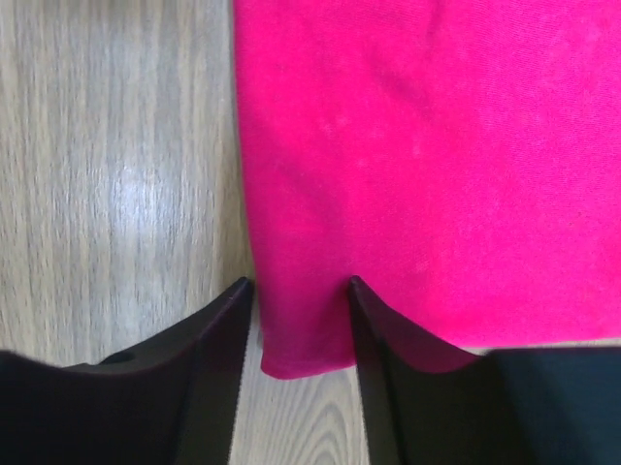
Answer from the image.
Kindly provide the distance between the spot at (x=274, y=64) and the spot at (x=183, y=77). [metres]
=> 0.032 m or so.
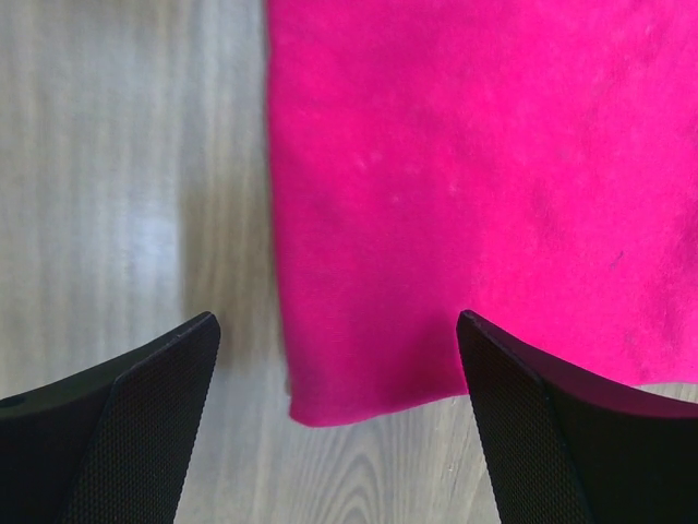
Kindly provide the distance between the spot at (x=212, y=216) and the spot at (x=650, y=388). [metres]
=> 0.212 m or so.
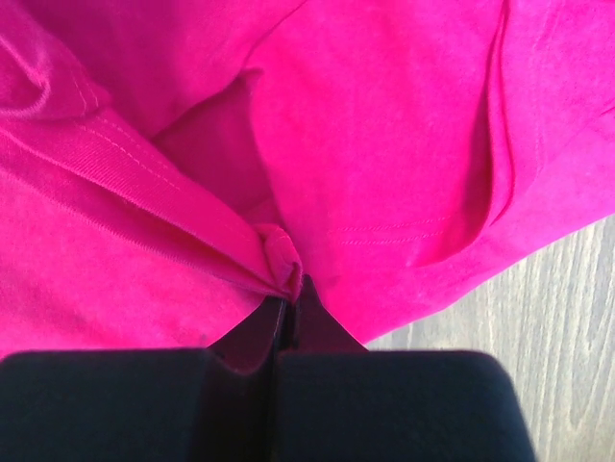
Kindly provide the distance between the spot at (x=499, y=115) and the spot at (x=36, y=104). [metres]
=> 0.167 m or so.
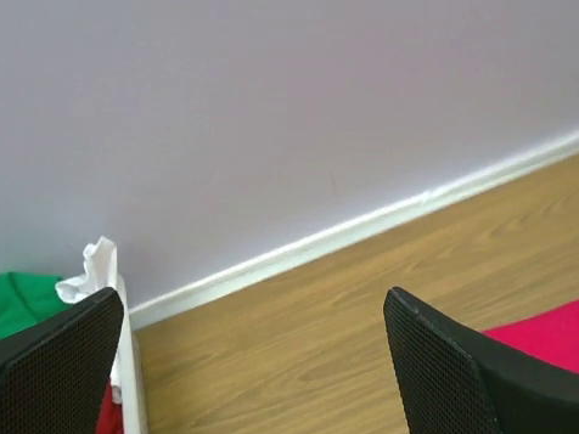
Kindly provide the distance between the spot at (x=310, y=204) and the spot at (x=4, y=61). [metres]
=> 0.337 m or so.
